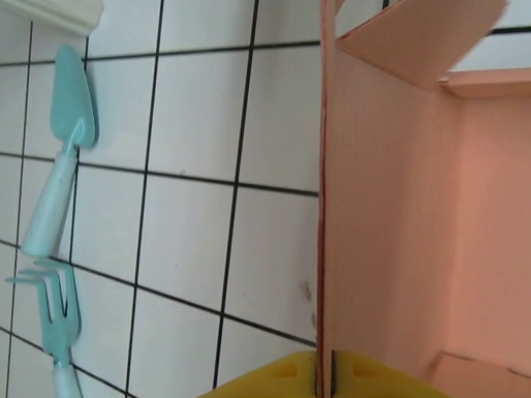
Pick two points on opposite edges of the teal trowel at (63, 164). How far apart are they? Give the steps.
Physical size ≈ 18.4 cm
Endpoints: (46, 257), (82, 64)
Size in pixels = sqrt((82 - 46)^2 + (257 - 64)^2) = 196 px
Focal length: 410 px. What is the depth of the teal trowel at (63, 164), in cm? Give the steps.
Depth = focal length * physical size / size in pixels = 410 * 18.4 / 196 = 38.5 cm
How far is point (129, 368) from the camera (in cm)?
36.3
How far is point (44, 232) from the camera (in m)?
0.38
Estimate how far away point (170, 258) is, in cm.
33.7
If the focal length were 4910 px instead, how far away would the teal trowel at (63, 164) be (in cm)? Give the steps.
Depth = focal length * physical size / size in pixels = 4910 * 18.4 / 196 = 460.9 cm
